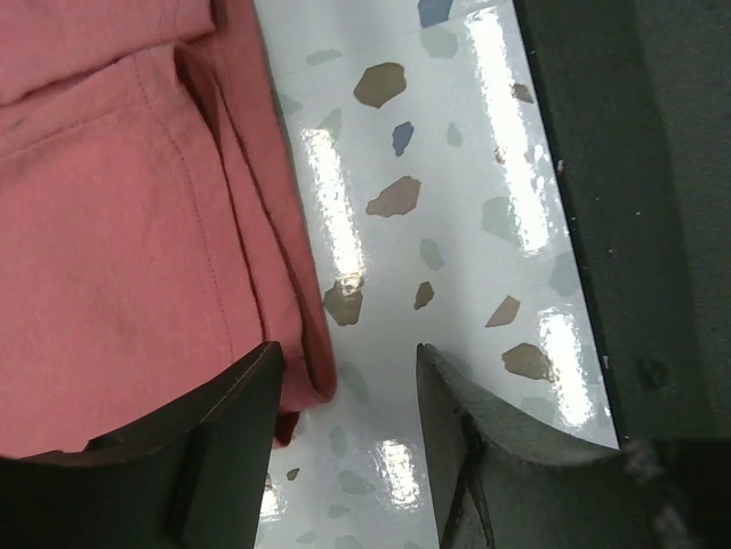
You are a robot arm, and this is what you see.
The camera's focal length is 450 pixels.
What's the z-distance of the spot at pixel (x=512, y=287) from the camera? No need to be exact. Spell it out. six inches
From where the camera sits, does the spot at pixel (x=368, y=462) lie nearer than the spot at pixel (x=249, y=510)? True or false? false
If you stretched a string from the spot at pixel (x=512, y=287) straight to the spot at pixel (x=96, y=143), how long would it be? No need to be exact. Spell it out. six inches
